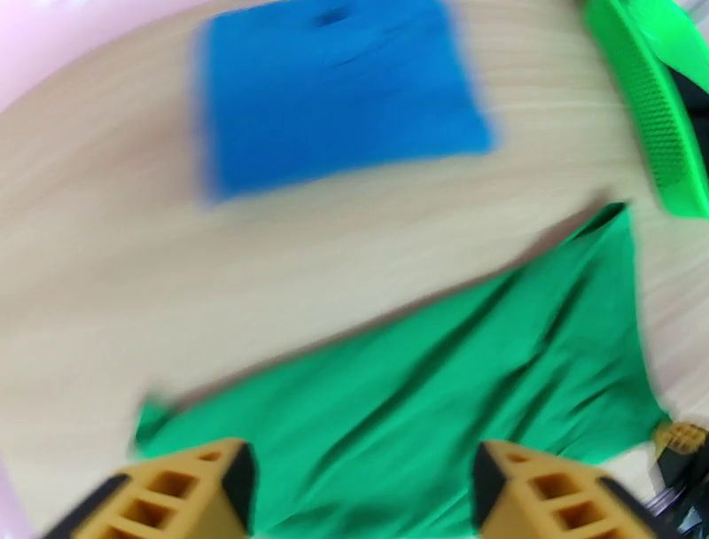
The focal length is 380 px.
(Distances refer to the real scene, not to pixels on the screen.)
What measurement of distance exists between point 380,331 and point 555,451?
20.5cm

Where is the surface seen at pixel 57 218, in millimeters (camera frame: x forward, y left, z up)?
(272, 305, 59)

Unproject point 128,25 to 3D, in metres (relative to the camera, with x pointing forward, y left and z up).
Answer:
(0.280, 0.269, 0.292)

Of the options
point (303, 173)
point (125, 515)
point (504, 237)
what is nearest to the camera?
point (125, 515)

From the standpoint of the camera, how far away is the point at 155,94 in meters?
0.29

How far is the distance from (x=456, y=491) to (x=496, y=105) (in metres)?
0.35

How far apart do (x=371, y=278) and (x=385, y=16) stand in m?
0.24

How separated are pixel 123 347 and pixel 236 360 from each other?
10.9cm

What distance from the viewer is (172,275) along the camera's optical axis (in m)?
0.28

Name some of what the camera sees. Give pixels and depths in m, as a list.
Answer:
- green garment (461,380): 0.281 m
- blue T-shirt (338,89): 0.274 m

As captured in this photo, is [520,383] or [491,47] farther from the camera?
[491,47]

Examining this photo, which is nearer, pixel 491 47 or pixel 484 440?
pixel 484 440

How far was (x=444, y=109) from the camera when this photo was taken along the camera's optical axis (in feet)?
0.92

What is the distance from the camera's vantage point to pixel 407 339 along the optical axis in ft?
0.93

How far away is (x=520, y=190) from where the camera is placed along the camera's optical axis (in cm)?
30.0

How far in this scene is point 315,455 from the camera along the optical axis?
270 millimetres

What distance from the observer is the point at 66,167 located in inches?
10.85

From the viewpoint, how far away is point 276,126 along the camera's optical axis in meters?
0.27
